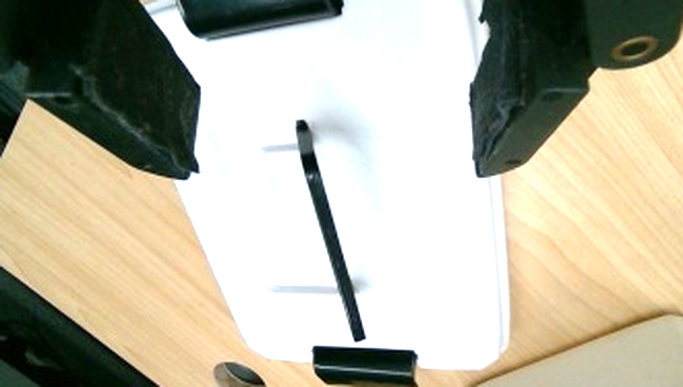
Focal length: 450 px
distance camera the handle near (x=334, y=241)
The depth is 20.7 centimetres.
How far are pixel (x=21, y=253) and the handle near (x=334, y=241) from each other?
My estimate is 32.3 centimetres.
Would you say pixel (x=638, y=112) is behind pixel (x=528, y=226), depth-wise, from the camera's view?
Nope
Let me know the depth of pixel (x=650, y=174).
20.7 centimetres, roughly.
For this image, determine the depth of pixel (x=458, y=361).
That's 26.8 centimetres.
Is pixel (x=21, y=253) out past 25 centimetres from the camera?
Yep
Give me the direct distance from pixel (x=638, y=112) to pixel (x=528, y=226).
~7.9 centimetres
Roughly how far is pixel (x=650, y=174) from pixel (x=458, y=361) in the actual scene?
About 14.9 centimetres, straight-line.
